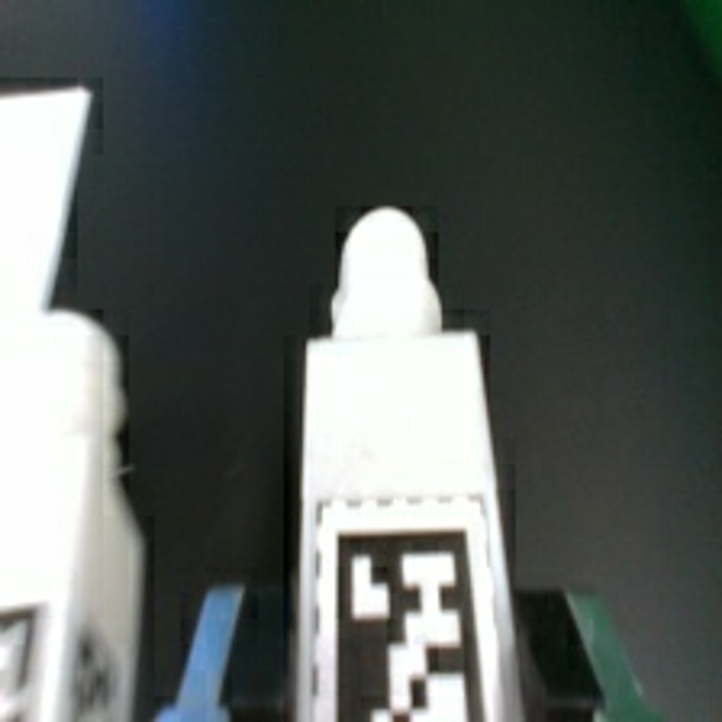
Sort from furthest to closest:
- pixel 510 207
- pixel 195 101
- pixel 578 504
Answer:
pixel 195 101 → pixel 510 207 → pixel 578 504

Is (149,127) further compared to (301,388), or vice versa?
(149,127)

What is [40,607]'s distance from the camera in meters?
0.095

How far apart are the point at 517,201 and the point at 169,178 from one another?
0.407 feet

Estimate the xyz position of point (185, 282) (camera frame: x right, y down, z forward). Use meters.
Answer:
(-0.059, -0.013, 0.165)

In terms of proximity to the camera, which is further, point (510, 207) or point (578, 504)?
point (510, 207)

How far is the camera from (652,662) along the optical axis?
12.3cm

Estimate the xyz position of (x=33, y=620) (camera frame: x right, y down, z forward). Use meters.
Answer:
(-0.062, 0.028, 0.095)

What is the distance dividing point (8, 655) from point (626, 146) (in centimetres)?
20.3

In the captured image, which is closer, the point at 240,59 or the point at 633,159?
the point at 633,159

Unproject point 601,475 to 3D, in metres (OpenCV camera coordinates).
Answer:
(0.065, 0.019, 0.141)

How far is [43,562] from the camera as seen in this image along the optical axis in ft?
0.322

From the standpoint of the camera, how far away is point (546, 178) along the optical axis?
0.184m

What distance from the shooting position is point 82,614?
0.100 m

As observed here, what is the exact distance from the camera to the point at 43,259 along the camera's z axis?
16.8 centimetres

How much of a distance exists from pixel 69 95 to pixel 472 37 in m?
0.164

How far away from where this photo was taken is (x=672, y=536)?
135 mm

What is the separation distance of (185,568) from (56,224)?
9.3 cm

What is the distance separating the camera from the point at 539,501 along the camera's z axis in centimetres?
13.8

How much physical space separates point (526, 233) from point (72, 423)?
138 mm

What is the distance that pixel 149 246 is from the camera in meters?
0.171

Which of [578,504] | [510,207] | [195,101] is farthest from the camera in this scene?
[195,101]

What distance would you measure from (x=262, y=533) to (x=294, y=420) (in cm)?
2.1
